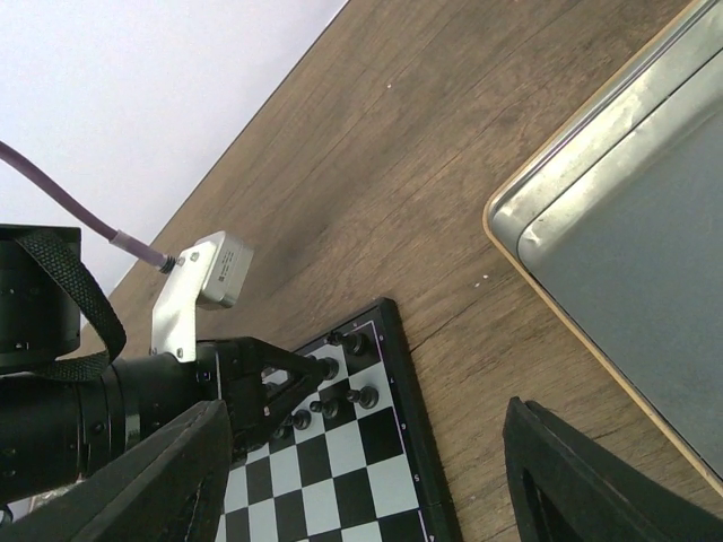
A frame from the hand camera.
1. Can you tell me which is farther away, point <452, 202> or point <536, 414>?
point <452, 202>
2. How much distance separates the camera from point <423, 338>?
approximately 12.5 in
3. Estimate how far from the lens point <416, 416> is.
approximately 11.3 in
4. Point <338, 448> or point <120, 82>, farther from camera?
point <120, 82>
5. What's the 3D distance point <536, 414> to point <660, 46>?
approximately 8.9 in
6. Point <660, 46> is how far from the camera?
approximately 8.6 in
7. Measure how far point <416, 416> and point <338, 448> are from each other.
approximately 2.7 in
